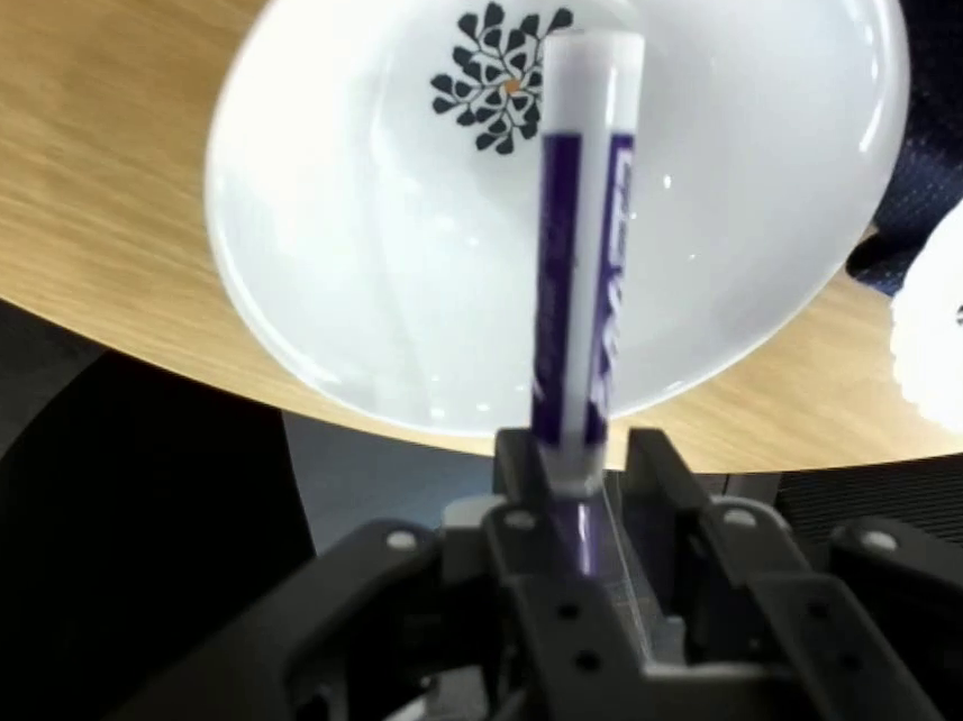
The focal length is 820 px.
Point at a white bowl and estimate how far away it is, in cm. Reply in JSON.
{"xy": [376, 266], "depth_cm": 21.6}
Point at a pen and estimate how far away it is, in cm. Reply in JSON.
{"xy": [573, 266], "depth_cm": 14.0}
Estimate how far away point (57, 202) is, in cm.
23.4
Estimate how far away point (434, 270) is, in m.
0.232
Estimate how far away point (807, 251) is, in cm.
19.5
